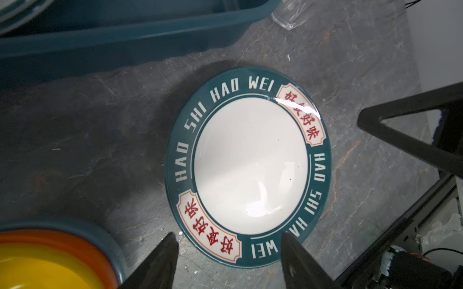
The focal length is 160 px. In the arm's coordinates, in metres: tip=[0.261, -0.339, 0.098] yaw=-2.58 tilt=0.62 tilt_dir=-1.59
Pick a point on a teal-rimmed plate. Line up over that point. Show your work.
Teal-rimmed plate: pixel (248, 164)
Going straight down, the gripper lands at: (201, 203)
Offset right in the picture ≈ 0.058 m
Offset up in the picture ≈ 0.036 m
Picture right, in the arm's axes = (cos(yaw), sin(yaw)) = (cos(-2.58), sin(-2.58)) = (-0.846, -0.533)
Picture up, in the arm's axes = (-sin(yaw), cos(yaw)) = (0.533, -0.846)
Move = offset right * picture right + offset up * picture up = 0.058 * (-0.846, -0.533) + 0.036 * (0.533, -0.846) = (-0.030, -0.061) m
New position = tip + move = (0.261, -0.339) + (-0.030, -0.061) = (0.231, -0.400) m
Length of the move = sqrt((-0.030)^2 + (-0.061)^2) = 0.068 m
Lined up before moving (within 0.02 m)? 0.068 >= 0.02, so no
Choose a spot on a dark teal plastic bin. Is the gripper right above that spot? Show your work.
Dark teal plastic bin: pixel (87, 36)
Going straight down, the gripper lands at: (201, 203)
Offset right in the picture ≈ -0.074 m
Offset up in the picture ≈ 0.108 m
Picture right, in the arm's axes = (cos(yaw), sin(yaw)) = (cos(-2.58), sin(-2.58)) = (-0.846, -0.533)
Picture up, in the arm's axes = (-sin(yaw), cos(yaw)) = (0.533, -0.846)
Move = offset right * picture right + offset up * picture up = -0.074 * (-0.846, -0.533) + 0.108 * (0.533, -0.846) = (0.120, -0.052) m
New position = tip + move = (0.261, -0.339) + (0.120, -0.052) = (0.381, -0.391) m
Length of the move = sqrt(0.120^2 + (-0.052)^2) = 0.131 m
Lined up (within 0.02 m)? 0.131 >= 0.02, so no
